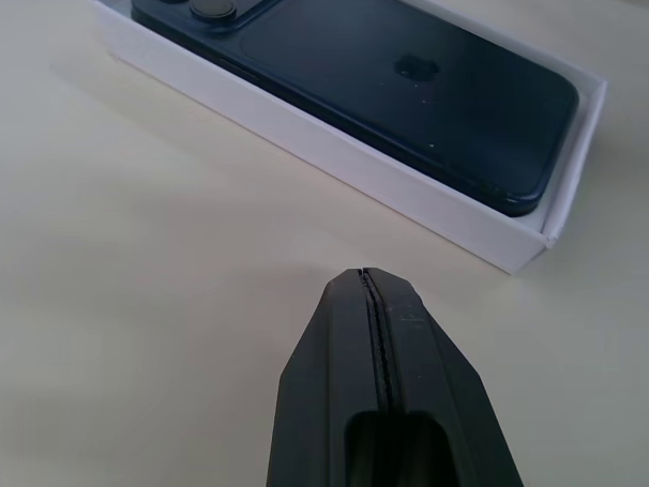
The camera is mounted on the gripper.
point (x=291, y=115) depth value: 0.14 m
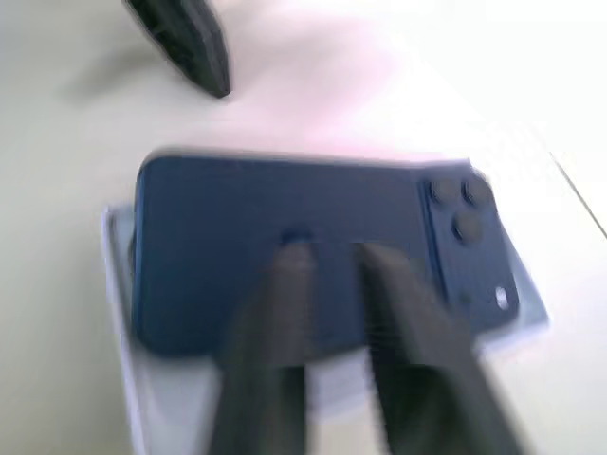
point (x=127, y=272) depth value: 0.12 m
